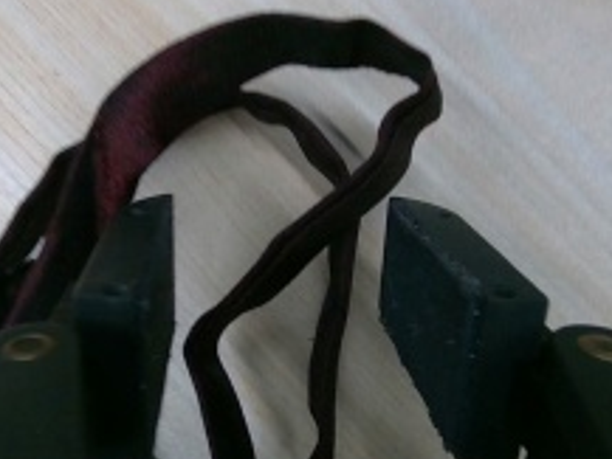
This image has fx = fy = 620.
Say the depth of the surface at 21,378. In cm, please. 6.1
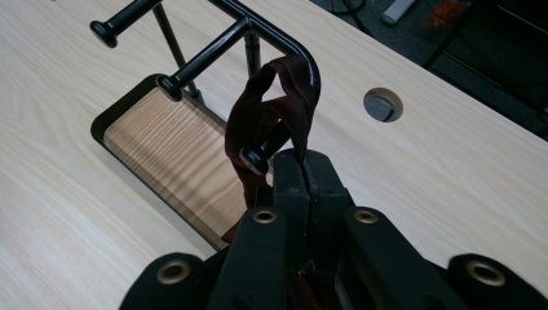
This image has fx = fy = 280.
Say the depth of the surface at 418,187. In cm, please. 30.5
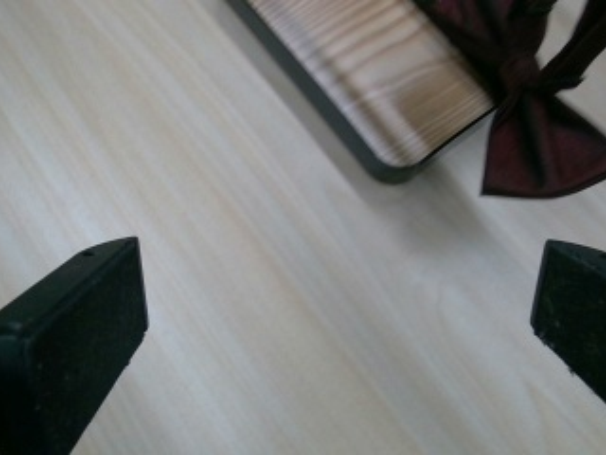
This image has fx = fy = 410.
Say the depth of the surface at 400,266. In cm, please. 24.2
